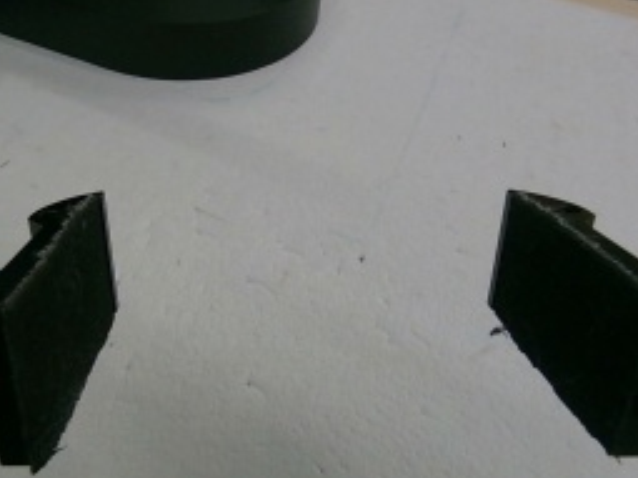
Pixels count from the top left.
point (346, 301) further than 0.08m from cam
yes

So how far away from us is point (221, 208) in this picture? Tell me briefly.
Approximately 0.209m.

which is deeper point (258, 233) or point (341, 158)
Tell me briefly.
Farther: point (341, 158)

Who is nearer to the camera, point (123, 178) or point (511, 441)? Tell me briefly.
Point (511, 441).

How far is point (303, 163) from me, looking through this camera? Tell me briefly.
Maybe 0.231m.

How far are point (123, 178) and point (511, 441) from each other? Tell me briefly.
It's about 0.166m.

